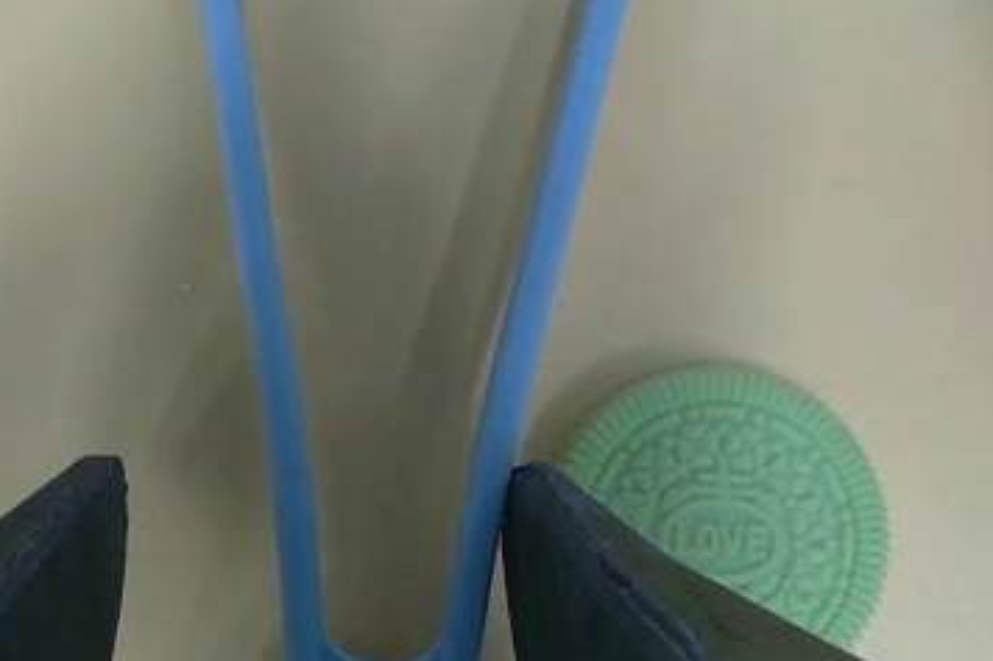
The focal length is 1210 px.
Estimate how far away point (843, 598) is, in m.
0.153
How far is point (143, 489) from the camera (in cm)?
16.1
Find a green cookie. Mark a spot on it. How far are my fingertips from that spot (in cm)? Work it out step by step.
Where the fingertips would meet: pixel (311, 492), depth ≈ 14.9 cm
Green cookie: pixel (721, 461), depth ≈ 15.4 cm
Forward = object depth − fingertip depth = 15.4 − 14.9 = 0.5 cm
Right of the fingertips ≈ 5.2 cm
Down from the fingertips ≈ -0.3 cm
Distance = √(forward² + right² + down²) = √(0.5² + 5.2² + (-0.3)²) = 5.2 cm
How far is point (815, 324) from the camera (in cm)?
16.3
